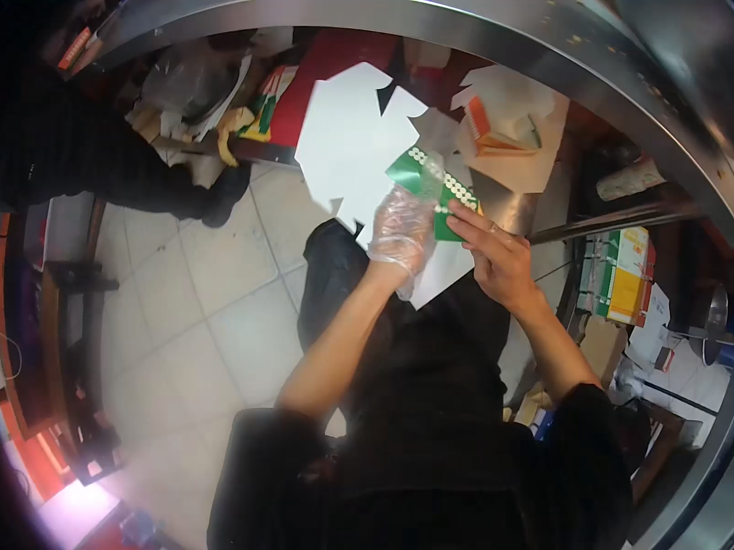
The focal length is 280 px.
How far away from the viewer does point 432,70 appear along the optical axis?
718 mm

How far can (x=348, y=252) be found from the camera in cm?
51.5

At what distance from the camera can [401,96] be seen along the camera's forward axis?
11.08 inches

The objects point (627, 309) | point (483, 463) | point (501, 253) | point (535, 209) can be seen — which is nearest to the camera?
point (501, 253)

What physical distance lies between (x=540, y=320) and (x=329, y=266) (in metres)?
0.371

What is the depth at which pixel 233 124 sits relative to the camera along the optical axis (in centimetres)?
72.0

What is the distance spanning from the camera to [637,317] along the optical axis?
58.6 cm

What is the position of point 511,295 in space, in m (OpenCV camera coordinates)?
(0.175, 0.025, 0.312)

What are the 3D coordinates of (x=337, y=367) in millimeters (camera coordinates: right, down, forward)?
(-40, 120, 354)

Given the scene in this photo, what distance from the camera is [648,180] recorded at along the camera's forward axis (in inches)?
17.80

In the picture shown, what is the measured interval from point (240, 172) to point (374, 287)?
2.603ft

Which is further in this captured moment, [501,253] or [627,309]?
[627,309]

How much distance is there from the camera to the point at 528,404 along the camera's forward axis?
0.674 meters

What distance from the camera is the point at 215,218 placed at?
0.920m

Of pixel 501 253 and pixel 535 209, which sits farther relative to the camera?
pixel 535 209

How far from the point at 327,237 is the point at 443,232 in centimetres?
27.7

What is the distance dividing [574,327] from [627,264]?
0.922 ft

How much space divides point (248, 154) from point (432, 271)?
80.3 centimetres

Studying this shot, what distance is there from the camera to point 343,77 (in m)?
0.306

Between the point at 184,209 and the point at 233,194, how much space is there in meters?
0.218

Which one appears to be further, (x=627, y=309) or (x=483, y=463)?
(x=627, y=309)

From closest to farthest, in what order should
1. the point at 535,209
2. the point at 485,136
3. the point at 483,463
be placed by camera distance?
the point at 483,463
the point at 485,136
the point at 535,209

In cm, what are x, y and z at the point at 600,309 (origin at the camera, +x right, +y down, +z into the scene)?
(69.0, 9.9, 62.3)
